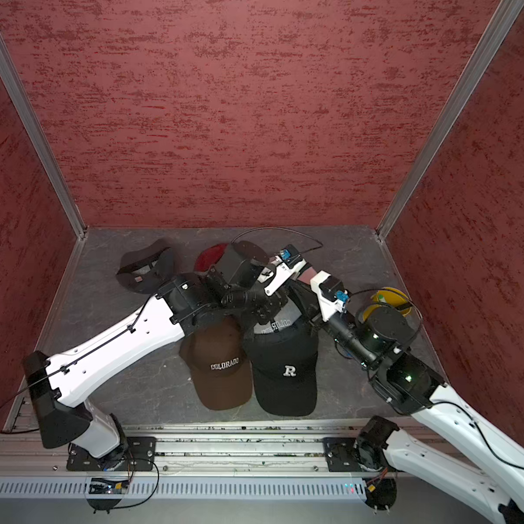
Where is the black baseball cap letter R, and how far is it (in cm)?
(289, 386), 84.8 cm
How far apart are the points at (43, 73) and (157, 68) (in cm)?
30.7
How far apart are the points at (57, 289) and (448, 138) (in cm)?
133.7
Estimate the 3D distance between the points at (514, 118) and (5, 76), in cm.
123.6
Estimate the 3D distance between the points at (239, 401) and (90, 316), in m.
0.53
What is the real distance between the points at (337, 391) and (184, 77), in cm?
93.0
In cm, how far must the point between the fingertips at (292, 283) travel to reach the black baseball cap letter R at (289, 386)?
34.9
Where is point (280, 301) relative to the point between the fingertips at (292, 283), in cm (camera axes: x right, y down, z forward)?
-4.5, 2.4, -9.7
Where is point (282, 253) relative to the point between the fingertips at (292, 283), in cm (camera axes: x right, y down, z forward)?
-4.7, -6.1, -12.7
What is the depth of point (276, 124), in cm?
92.8
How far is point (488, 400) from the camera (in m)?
0.78
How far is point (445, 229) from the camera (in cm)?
94.3
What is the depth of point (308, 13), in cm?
72.5
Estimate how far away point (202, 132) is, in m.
0.95
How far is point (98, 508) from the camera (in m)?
0.69
